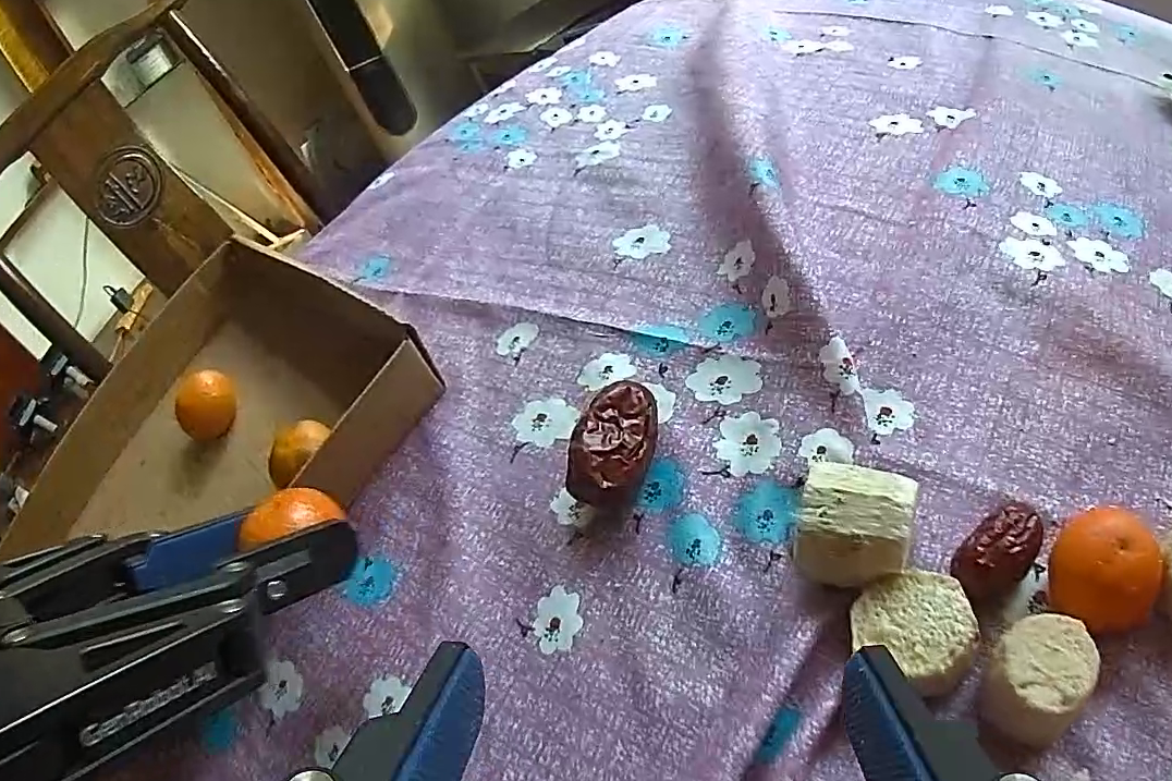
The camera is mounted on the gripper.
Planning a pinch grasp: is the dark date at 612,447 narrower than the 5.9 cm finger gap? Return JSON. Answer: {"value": true}
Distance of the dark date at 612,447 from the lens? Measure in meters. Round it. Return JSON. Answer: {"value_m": 0.21}
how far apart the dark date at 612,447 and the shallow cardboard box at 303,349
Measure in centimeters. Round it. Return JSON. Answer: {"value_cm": 20}
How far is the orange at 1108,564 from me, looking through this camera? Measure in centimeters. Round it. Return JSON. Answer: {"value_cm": 14}
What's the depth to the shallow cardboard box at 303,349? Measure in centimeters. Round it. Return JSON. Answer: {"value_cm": 31}
